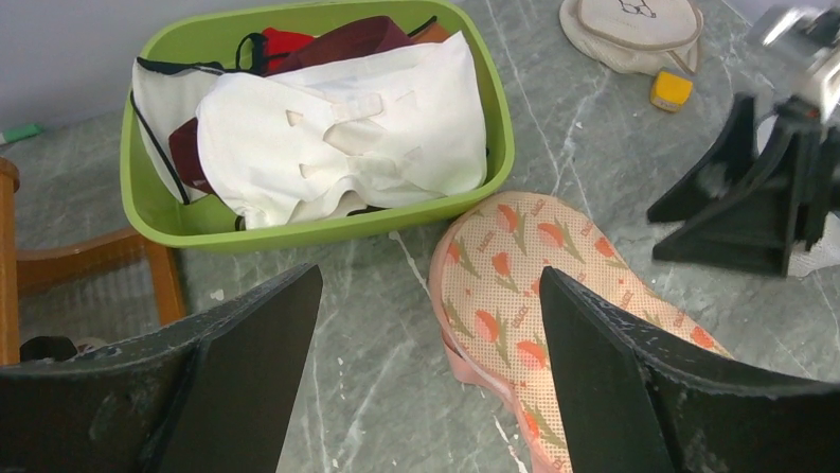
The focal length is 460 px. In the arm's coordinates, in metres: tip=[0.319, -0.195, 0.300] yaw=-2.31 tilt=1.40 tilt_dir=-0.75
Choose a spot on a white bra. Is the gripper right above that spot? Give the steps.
White bra: pixel (335, 138)
Spot straight below the gripper: (423, 401)
Gap right in the picture: about -0.091 m
Gap up in the picture: about 0.217 m
Picture right, in the arm's axes = (cos(yaw), sin(yaw)) = (cos(-2.31), sin(-2.31)) = (-0.674, -0.739)
Picture up, in the arm's axes = (-sin(yaw), cos(yaw)) = (0.739, -0.674)
Move = gap right * picture right + gap up * picture up = -0.091 * (-0.674, -0.739) + 0.217 * (0.739, -0.674) = (0.222, -0.079) m
Target = tip + move = (0.319, -0.195) + (0.222, -0.079) = (0.541, -0.274) m
Length of the move = sqrt(0.222^2 + (-0.079)^2) = 0.236 m
Lined up (within 0.02 m)? 0.236 >= 0.02, so no
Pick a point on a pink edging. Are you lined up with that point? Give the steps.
Pink edging: pixel (466, 374)
Spot straight below the gripper: (423, 401)
Gap right in the picture: about 0.038 m
Gap up in the picture: about 0.021 m
Picture right, in the arm's axes = (cos(yaw), sin(yaw)) = (cos(-2.31), sin(-2.31)) = (-0.674, -0.739)
Picture up, in the arm's axes = (-sin(yaw), cos(yaw)) = (0.739, -0.674)
Move = gap right * picture right + gap up * picture up = 0.038 * (-0.674, -0.739) + 0.021 * (0.739, -0.674) = (-0.010, -0.042) m
Target = tip + move = (0.319, -0.195) + (-0.010, -0.042) = (0.309, -0.237) m
Length of the move = sqrt((-0.010)^2 + (-0.042)^2) = 0.043 m
Lined up (within 0.02 m)? 0.043 >= 0.02, so no
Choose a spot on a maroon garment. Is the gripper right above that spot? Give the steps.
Maroon garment: pixel (372, 35)
Spot straight below the gripper: (423, 401)
Gap right in the picture: about -0.058 m
Gap up in the picture: about 0.291 m
Picture right, in the arm's axes = (cos(yaw), sin(yaw)) = (cos(-2.31), sin(-2.31)) = (-0.674, -0.739)
Picture up, in the arm's axes = (-sin(yaw), cos(yaw)) = (0.739, -0.674)
Move = gap right * picture right + gap up * picture up = -0.058 * (-0.674, -0.739) + 0.291 * (0.739, -0.674) = (0.254, -0.153) m
Target = tip + move = (0.319, -0.195) + (0.254, -0.153) = (0.573, -0.348) m
Length of the move = sqrt(0.254^2 + (-0.153)^2) = 0.297 m
Lined up (within 0.02 m)? 0.297 >= 0.02, so no
